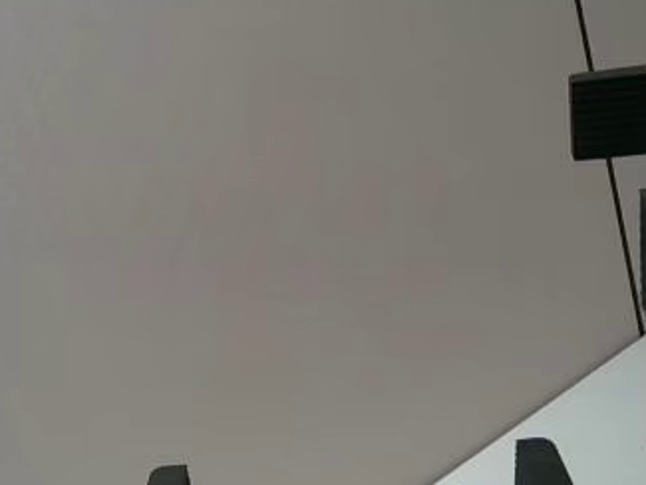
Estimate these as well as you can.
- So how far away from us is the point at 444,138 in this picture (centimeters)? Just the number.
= 41.3
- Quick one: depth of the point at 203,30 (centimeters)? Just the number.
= 34.2
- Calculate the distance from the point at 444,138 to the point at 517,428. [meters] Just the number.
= 0.179
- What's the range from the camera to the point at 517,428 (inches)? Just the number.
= 18.2
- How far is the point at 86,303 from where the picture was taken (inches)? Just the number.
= 13.2
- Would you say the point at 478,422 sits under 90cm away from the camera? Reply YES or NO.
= YES
